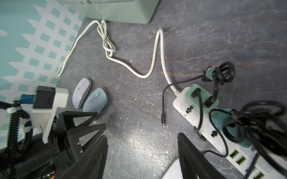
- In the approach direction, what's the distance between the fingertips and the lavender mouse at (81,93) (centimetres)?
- approximately 24.7 cm
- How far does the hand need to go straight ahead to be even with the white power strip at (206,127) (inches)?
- approximately 2.5 in
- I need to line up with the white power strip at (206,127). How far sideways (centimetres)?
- right 11.2 cm
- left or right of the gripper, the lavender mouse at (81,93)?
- left
